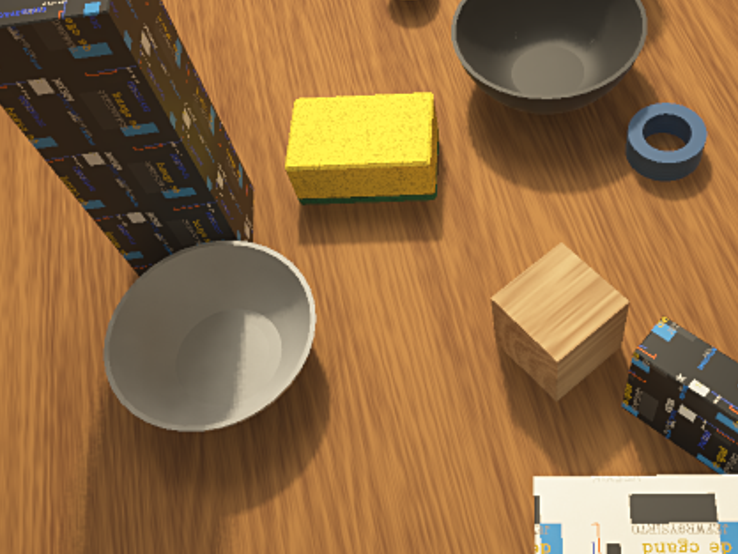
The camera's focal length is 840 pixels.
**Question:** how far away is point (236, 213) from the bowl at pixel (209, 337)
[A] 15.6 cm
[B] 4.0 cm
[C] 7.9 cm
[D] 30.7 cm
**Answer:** C

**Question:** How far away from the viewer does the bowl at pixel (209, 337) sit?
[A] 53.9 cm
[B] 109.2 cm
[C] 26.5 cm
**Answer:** A

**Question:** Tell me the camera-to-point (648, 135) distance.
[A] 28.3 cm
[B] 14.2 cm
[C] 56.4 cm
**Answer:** C

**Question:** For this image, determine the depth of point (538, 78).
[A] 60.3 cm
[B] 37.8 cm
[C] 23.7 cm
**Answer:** A

